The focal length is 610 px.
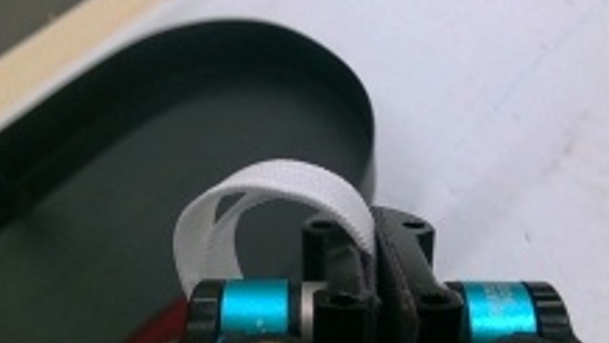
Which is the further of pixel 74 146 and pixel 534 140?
pixel 74 146

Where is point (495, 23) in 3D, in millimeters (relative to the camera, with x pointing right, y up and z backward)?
(101, 77, -328)

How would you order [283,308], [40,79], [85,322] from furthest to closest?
1. [40,79]
2. [85,322]
3. [283,308]

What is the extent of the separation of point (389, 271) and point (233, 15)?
0.29m

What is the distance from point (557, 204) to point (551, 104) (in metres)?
0.06

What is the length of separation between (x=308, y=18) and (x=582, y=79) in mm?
148

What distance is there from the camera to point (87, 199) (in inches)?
11.44

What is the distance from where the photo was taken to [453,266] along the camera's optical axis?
24.5 centimetres

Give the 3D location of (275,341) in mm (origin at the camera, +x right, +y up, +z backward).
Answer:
(-4, -21, -71)

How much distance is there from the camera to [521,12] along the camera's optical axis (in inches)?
13.03

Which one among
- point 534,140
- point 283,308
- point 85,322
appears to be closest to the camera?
point 283,308

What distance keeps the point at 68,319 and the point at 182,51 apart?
0.14m

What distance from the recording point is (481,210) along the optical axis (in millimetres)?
260

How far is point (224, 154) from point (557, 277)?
6.25 inches

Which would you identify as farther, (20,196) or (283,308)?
(20,196)

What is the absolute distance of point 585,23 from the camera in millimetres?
320

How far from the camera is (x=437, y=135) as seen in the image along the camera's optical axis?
288mm

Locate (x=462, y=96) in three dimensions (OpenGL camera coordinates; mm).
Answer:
(77, 36, -300)

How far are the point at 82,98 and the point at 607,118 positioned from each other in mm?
250

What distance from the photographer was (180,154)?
0.30 meters

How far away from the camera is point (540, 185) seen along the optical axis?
264mm

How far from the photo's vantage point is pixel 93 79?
303mm

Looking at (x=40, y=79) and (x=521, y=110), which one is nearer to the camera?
(x=521, y=110)
